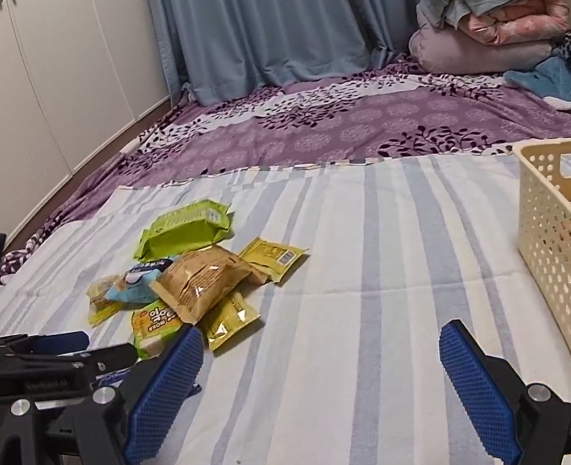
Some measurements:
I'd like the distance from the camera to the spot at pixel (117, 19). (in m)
Roughly 1.075 metres.

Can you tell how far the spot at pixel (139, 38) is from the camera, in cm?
Estimated at 122.1 centimetres.

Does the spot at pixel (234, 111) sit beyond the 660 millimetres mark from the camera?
Yep

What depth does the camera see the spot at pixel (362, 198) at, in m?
Looks like 0.435 metres.

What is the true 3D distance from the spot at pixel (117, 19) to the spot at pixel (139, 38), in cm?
It comes to 15.8 centimetres.

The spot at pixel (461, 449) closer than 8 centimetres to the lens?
Nope

